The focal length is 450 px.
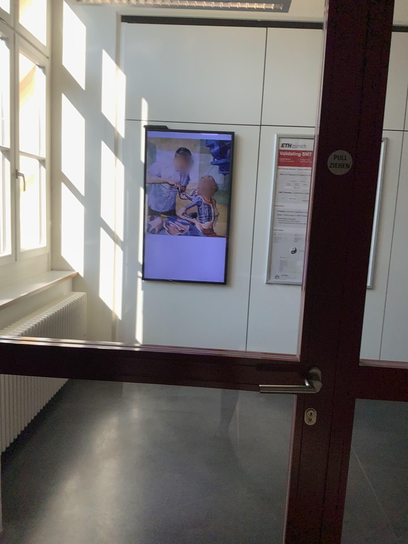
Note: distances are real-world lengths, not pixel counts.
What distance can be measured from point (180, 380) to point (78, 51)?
11.0 ft

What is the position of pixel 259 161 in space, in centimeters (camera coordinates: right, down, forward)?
(45, -89, 373)

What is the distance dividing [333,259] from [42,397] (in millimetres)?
2237

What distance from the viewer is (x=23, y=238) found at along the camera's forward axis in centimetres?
330

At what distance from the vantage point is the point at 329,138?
1.12m

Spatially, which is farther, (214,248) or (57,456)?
(214,248)

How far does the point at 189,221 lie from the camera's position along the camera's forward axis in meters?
3.85

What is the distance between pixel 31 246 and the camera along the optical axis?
3438 millimetres

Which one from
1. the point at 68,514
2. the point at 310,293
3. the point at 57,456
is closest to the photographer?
the point at 310,293

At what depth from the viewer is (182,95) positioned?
3.70 meters

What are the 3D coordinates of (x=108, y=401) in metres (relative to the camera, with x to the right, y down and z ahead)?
(-0.72, 0.98, 3.38)

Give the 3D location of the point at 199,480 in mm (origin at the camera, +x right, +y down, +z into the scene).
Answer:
(-28, 1146, 2484)

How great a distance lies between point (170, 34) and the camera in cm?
363

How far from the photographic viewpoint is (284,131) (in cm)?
369

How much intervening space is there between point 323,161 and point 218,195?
8.75ft

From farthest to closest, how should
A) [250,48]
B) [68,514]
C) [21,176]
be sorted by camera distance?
1. [250,48]
2. [21,176]
3. [68,514]

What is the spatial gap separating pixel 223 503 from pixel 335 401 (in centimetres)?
139

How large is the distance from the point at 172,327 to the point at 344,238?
295 centimetres

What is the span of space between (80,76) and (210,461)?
3.07 meters

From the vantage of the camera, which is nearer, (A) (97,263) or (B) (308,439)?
(B) (308,439)

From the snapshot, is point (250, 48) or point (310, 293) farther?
point (250, 48)

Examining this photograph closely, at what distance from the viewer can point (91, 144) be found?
378cm

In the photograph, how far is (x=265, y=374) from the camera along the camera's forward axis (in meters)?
1.18
